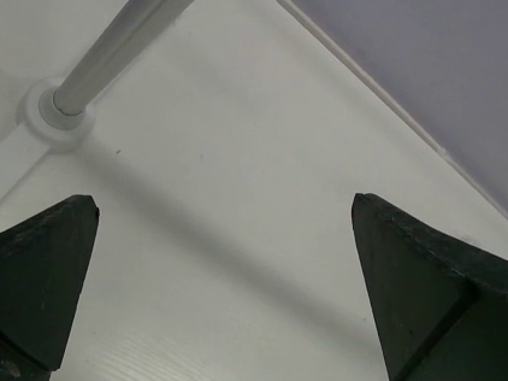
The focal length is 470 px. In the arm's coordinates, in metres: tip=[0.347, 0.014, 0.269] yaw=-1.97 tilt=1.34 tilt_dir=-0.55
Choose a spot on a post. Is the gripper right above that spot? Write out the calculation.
Post: pixel (154, 0)
Where the gripper would land: (49, 290)
Offset right in the image ≈ -0.014 m (measured in the arm's xy plane; from this camera angle, the point appears right of the landing spot)
Offset up in the image ≈ 0.107 m
Image right, in the arm's axes = (cos(yaw), sin(yaw)) = (cos(-1.97), sin(-1.97)) = (-0.389, -0.921)
Image up, in the arm's axes = (-sin(yaw), cos(yaw)) = (0.921, -0.389)
Move = offset right · image right + offset up · image up = -0.014 · (-0.389, -0.921) + 0.107 · (0.921, -0.389) = (0.104, -0.029) m
New position = tip + move = (0.347, 0.014) + (0.104, -0.029) = (0.451, -0.015) m
Length of the move = √(0.104² + (-0.029)²) = 0.108 m
Lined up (within 0.02 m)? 0.108 ≥ 0.02, so no
